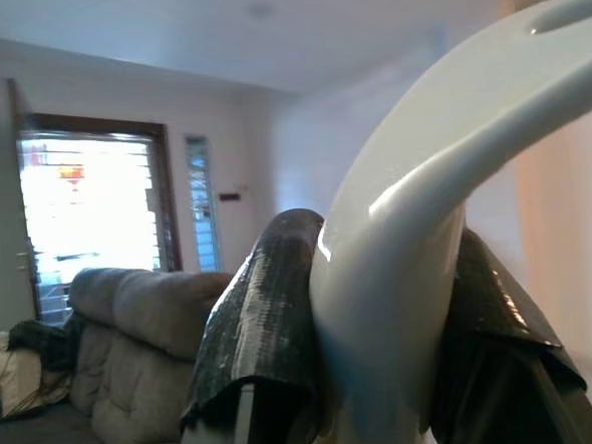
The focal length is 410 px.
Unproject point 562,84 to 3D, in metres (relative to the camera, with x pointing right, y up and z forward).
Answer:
(0.037, 0.019, 0.056)

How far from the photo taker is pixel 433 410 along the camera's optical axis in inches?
2.58

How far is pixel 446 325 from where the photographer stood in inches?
2.41

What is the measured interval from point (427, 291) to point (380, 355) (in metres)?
0.012

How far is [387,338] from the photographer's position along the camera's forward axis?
2.24 inches

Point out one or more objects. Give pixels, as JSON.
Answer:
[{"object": "pale curved grip", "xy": [434, 188]}]

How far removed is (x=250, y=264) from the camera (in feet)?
0.231

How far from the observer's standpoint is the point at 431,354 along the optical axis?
0.061 m

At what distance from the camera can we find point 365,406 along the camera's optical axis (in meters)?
0.063

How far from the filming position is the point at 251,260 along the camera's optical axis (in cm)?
7.1

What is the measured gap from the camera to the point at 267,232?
79 mm

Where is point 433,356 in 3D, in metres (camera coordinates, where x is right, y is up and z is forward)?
(0.021, -0.020, 0.061)
